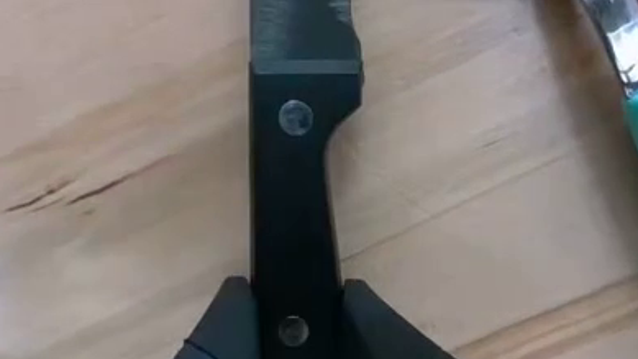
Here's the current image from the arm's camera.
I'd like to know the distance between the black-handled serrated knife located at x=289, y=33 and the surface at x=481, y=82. Approx. 35 mm
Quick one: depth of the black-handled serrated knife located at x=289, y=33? Approx. 88 mm
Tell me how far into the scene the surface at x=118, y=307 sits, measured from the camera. Approx. 98 mm
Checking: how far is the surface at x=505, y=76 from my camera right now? Approx. 97 mm
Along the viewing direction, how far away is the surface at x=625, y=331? Approx. 108 mm
